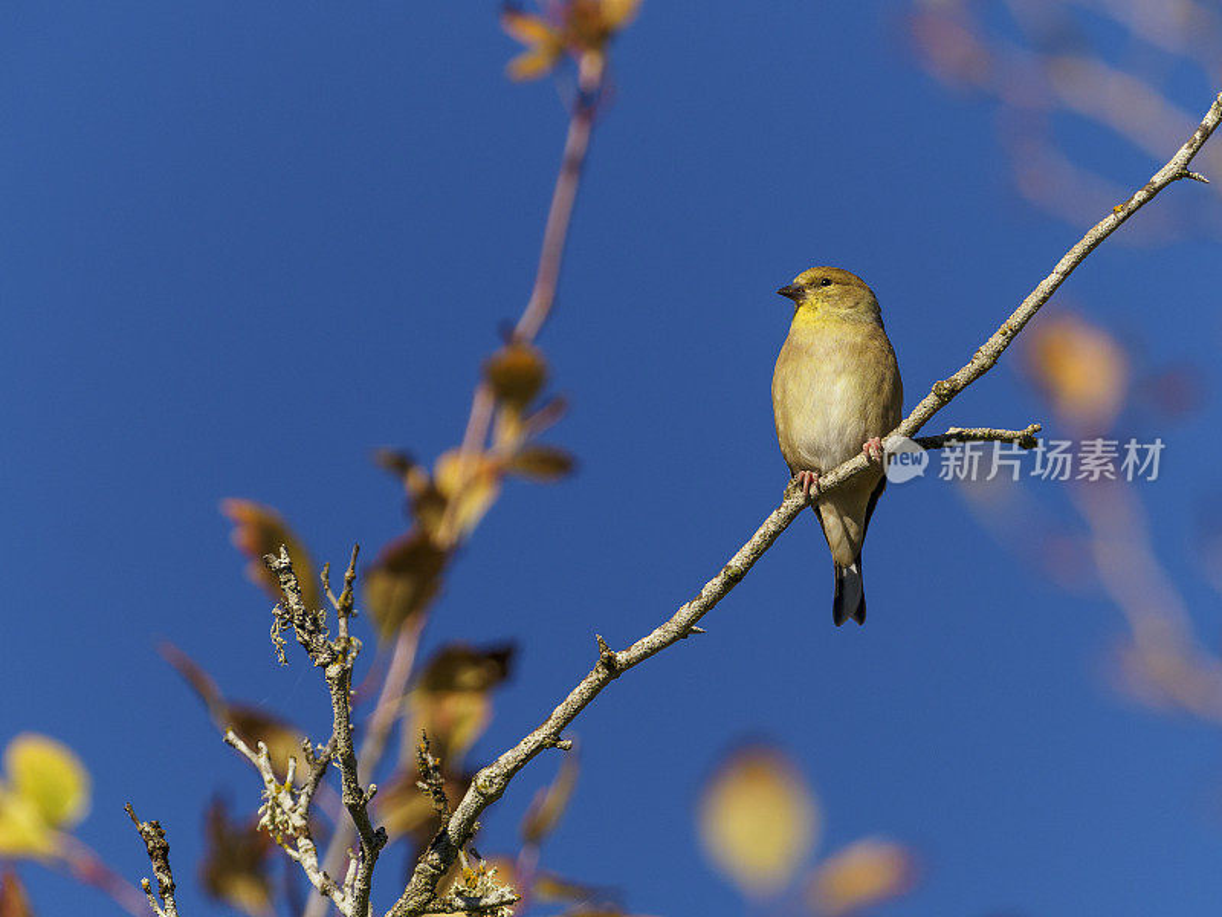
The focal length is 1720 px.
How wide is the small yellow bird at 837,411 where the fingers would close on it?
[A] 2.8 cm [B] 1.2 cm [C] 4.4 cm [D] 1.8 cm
[C]
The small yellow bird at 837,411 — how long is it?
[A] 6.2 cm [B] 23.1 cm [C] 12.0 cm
[C]
